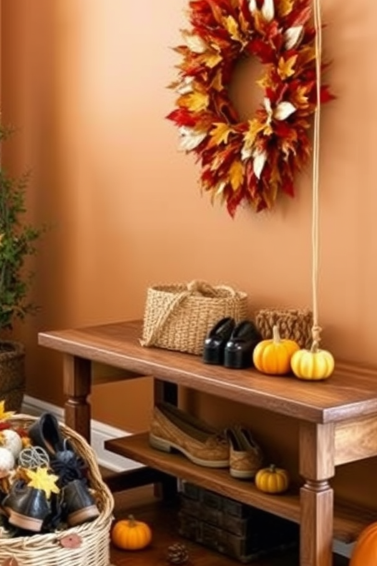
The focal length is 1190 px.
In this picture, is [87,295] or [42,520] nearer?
[42,520]

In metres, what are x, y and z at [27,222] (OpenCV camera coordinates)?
(-0.63, -0.23, 4.64)

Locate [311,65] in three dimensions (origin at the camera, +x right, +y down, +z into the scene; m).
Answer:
(0.35, -0.61, 3.33)

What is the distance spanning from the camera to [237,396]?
3.07 m

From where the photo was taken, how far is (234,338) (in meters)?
3.28

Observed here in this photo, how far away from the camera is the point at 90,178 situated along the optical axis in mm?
4308

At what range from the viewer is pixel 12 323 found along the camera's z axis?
4.78 meters

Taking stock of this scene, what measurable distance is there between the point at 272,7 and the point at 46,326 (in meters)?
1.74

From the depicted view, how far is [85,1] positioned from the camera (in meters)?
4.26

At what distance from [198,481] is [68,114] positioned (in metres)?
1.62

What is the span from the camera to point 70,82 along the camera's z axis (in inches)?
172

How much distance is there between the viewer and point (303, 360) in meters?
3.11

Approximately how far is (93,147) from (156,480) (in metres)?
1.21

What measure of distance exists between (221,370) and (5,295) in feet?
4.29

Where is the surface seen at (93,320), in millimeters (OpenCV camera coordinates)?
(-346, 135, 4346)

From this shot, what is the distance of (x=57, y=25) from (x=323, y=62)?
55.8 inches

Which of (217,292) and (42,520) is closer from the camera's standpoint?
(42,520)

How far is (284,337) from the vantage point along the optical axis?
335 cm

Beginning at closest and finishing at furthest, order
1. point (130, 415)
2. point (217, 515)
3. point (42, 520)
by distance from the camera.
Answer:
point (42, 520)
point (217, 515)
point (130, 415)

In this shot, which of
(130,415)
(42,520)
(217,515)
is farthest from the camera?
(130,415)

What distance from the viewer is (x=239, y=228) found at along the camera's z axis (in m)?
3.70

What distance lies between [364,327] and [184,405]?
0.87 metres

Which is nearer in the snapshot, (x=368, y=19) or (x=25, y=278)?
(x=368, y=19)
